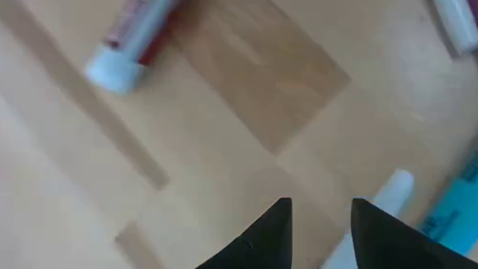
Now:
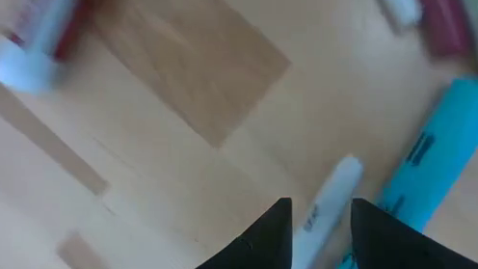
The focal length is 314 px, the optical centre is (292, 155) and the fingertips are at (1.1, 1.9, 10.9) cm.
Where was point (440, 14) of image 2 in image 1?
out of view
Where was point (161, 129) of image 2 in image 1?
[223, 133]
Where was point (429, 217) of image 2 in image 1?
out of view
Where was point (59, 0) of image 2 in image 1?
[155, 13]
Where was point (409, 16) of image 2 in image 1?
[468, 43]
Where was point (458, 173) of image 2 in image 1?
out of view
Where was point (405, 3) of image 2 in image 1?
[466, 30]
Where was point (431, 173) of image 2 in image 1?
out of view
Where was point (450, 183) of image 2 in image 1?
out of view
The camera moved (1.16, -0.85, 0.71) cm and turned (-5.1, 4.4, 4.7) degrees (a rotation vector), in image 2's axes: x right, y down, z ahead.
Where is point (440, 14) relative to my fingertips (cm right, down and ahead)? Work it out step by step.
Match in image 1: out of view, so can't triangulate
Depth ≈ 10.3 cm
Right of the camera = (x − centre x) × depth / focal length = (440 − 292) × 10.3 / 314 = 4.9 cm
Down from the camera = (y − centre y) × depth / focal length = (14 − 155) × 10.3 / 314 = -4.6 cm
Offset = (right, down, depth) − fingertips = (4.9, -4.6, 10.3) − (1.1, 1.9, 10.9) = (3.8, -6.5, -0.6) cm
Between the fingers? no
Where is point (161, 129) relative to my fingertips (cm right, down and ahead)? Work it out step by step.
Match in image 1: (223, 133)
Lens distortion: small
Without the rotation = (223, 133) rotated by (5.1, -4.4, -4.7) degrees = (194, 111)
Shift in x = 194 − 161 = 33 px
Pixels from centre = 194 − 292 = -98 px
Depth = (focal length × move right − pixels from centre × move ahead) / shift = (314 × 1.16 − (-98) × 0.71) / 33 = (364.24 − (-69.58)) / 33 = 433.82 / 33 = 13.1 cm
Right of the camera = (x − centre x) × depth / focal length = (161 − 292) × 13.1 / 314 = -5.5 cm
Down from the camera = (y − centre y) × depth / focal length = (129 − 155) × 13.1 / 314 = -1.1 cm
Offset = (right, down, depth) − fingertips = (-5.5, -1.1, 13.1) − (1.1, 1.9, 10.9) = (-6.6, -3.0, 2.2) cm
Between the fingers? no
